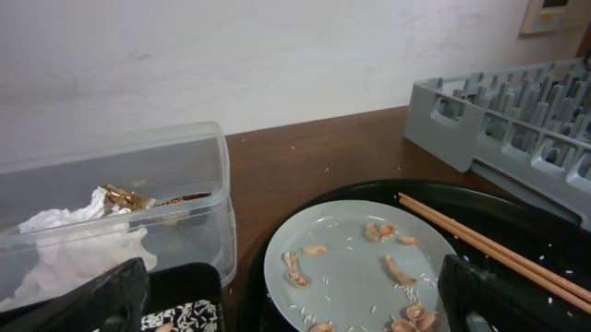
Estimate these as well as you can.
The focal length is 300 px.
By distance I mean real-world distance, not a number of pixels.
Measure how far the point at 251,114 and the point at 395,63 are from each other.
34.4 centimetres.
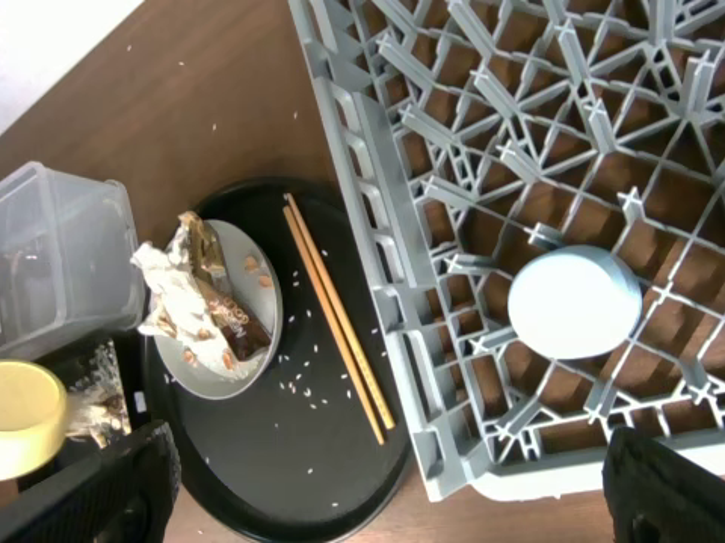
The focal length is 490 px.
Measure how far the point at 500,115 and the point at 638,398 are from each other.
22.6 centimetres.
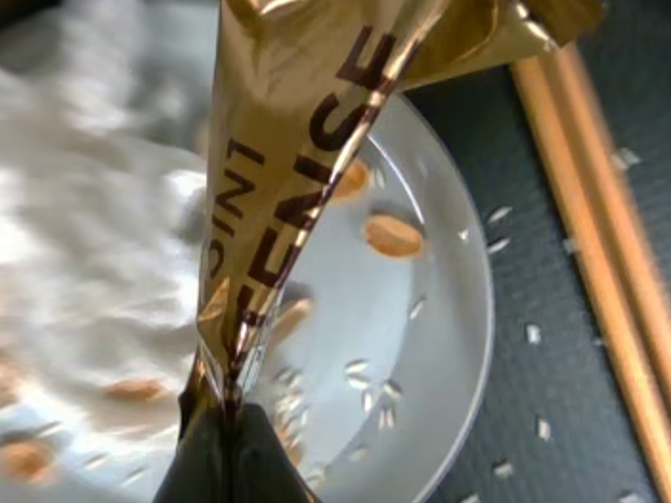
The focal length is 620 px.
Measure how far the point at 375,140 and the point at 354,253 are from each other.
3.6 centimetres.
